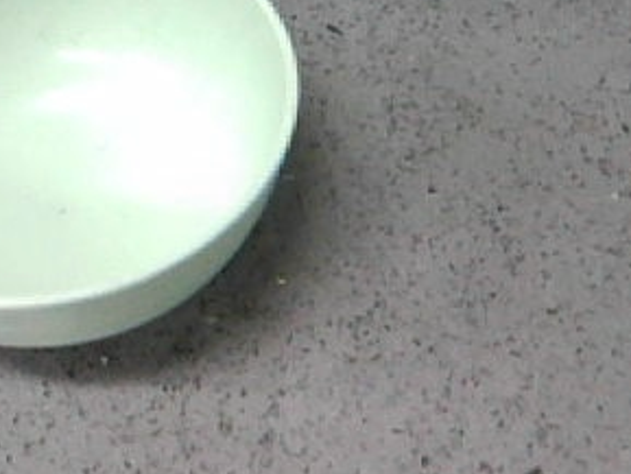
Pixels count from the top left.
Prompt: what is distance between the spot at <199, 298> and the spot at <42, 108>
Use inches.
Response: 3.4 in

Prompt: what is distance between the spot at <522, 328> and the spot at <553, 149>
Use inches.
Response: 2.7 in

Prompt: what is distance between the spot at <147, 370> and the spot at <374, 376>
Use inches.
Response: 2.4 in

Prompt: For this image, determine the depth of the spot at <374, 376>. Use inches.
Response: 11.4 in

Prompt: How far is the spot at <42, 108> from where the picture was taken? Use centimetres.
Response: 33.8 cm

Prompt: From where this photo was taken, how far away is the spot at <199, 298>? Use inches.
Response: 12.0 in

